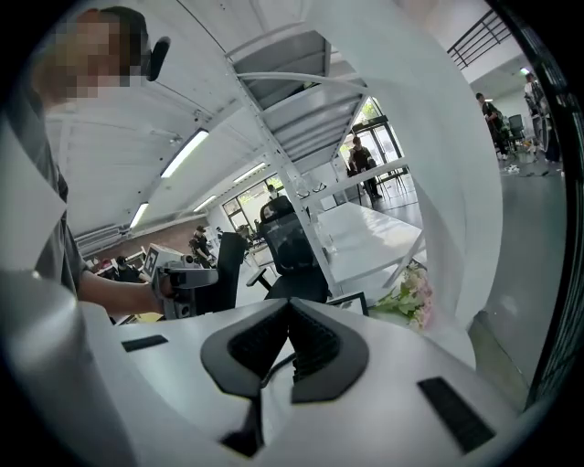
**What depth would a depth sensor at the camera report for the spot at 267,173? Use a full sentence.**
The estimated depth of the spot at 267,173 from the camera is 4.32 meters.

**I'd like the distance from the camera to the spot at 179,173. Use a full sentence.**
The depth at the spot at 179,173 is 2.57 meters.

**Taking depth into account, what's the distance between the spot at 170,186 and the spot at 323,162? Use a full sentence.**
The actual distance between the spot at 170,186 and the spot at 323,162 is close to 3.73 meters.

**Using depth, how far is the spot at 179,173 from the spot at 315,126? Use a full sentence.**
The vector from the spot at 179,173 to the spot at 315,126 has a length of 3.41 meters.

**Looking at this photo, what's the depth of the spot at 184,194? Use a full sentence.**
The spot at 184,194 appears at a camera distance of 3.55 meters.

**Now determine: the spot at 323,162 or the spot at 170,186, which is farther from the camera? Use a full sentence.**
Between the spot at 170,186 and the spot at 323,162, the one that lies farther from the camera is the spot at 170,186.

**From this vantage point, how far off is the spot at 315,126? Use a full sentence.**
From where the picture was taken, the spot at 315,126 is about 0.77 meters away.

